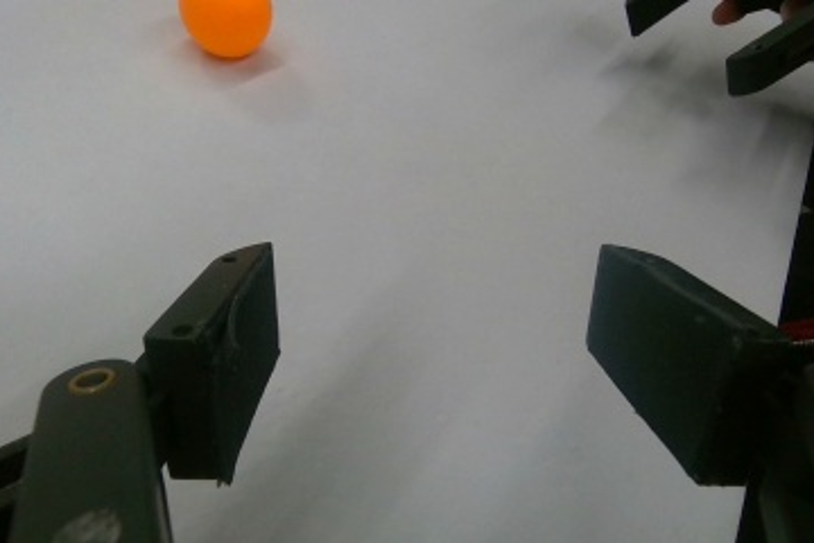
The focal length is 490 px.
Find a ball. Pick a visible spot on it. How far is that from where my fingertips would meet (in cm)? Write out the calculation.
Where the fingertips would meet: pixel (428, 280), depth: about 11.2 cm
Ball: pixel (227, 26), depth: about 21.0 cm
Forward = object depth - fingertip depth = 21.0 - 11.2 = 9.8 cm
Right of the fingertips: about -7.8 cm
Down from the fingertips: about -10.8 cm
Total distance = sqrt(forward^2 + right^2 + down^2) = sqrt(9.8^2 + (-7.8)^2 + (-10.8)^2) = 16.5 cm
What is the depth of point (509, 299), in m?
0.182
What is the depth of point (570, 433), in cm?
15.7
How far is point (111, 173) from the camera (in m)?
0.180
